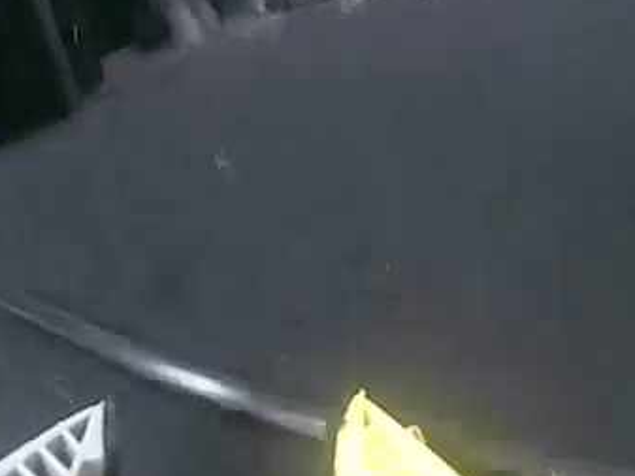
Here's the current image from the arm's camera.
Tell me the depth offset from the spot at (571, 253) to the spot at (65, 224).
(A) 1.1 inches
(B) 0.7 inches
A
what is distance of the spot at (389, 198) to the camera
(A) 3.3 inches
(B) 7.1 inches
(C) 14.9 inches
B
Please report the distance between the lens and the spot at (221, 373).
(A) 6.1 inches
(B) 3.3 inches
A
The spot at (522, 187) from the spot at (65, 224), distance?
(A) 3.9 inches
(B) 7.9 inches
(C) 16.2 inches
A
